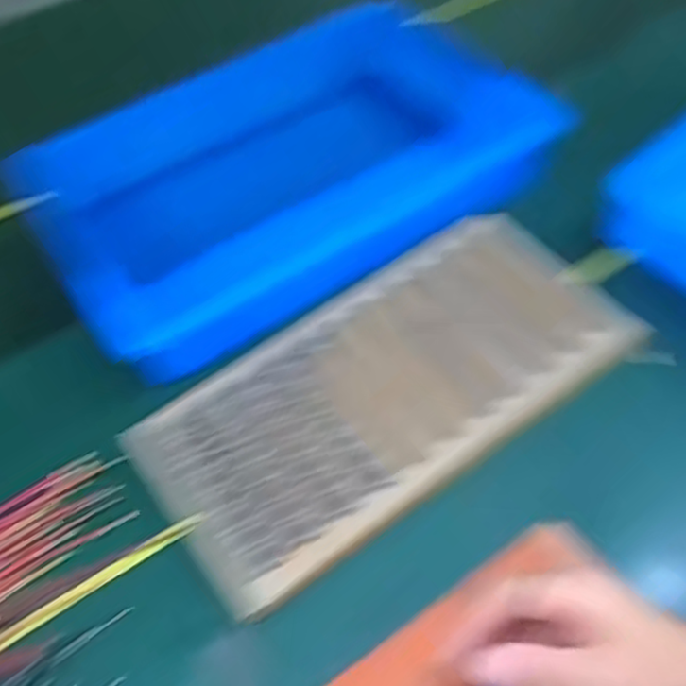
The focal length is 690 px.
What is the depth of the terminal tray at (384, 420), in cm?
53.8
